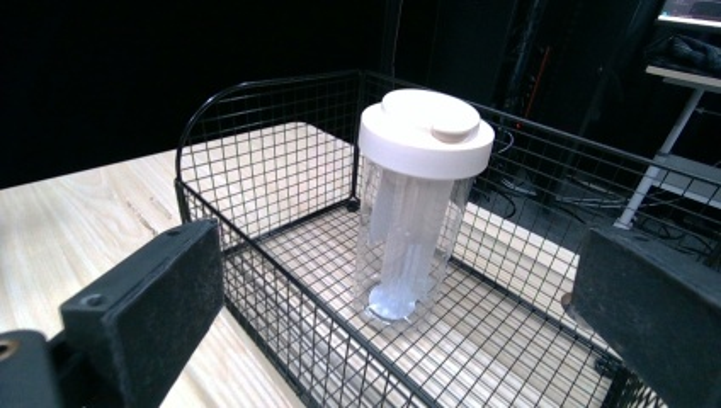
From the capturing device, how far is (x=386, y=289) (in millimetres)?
275

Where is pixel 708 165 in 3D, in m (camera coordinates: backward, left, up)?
(-1.455, -1.379, 0.151)

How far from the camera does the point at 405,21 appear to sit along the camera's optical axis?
1463mm

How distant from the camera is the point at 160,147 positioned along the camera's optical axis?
3.698ft

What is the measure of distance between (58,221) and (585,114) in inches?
61.65

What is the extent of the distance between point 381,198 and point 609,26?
1.446 metres

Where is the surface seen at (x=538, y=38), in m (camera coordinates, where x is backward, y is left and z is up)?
(-1.680, -0.815, 0.758)

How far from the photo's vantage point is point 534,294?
0.355m

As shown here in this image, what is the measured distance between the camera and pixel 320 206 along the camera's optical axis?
0.461 metres

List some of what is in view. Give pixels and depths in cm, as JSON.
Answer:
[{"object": "white lid", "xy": [425, 130], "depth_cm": 20.7}]

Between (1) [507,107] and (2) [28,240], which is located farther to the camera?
(1) [507,107]

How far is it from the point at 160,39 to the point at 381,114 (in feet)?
3.358

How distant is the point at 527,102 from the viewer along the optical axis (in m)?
1.820

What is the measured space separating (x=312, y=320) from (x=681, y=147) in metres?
1.830

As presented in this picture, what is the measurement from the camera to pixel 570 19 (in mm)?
1373

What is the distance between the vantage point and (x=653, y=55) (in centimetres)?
115.7

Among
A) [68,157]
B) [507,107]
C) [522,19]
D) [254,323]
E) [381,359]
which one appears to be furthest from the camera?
[507,107]

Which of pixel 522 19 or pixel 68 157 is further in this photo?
pixel 522 19
